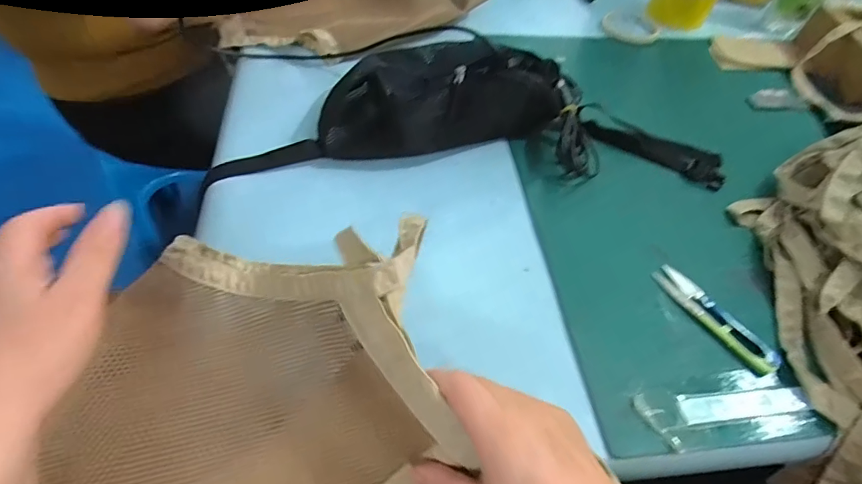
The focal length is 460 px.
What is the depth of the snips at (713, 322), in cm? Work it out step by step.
Edges: (656, 270), (776, 371)
Actual span ≈ 14.4 cm
Span in the image = sqrt((776 - 656)^2 + (371 - 270)^2) = 157 px
Depth = focal length * actual span / span in the image = 460 * 14.4 / 157 = 42.2 cm
